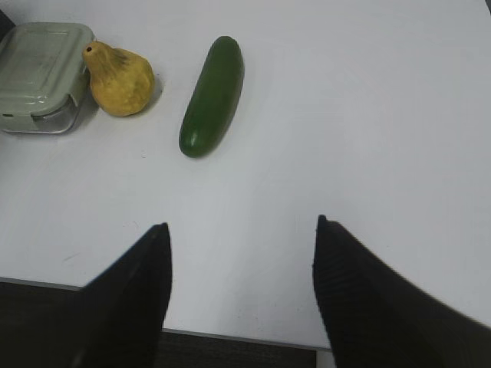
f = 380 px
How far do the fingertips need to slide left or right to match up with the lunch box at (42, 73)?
20.2 centimetres to the left, more or less.
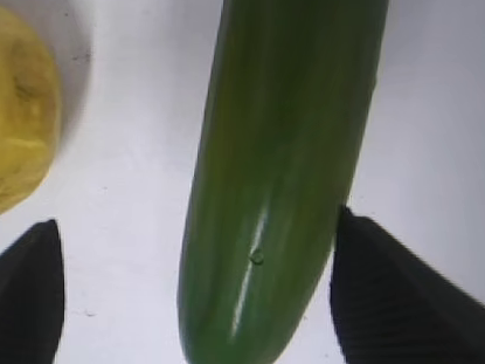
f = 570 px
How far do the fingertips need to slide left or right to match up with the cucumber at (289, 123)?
2.6 centimetres to the right, more or less.
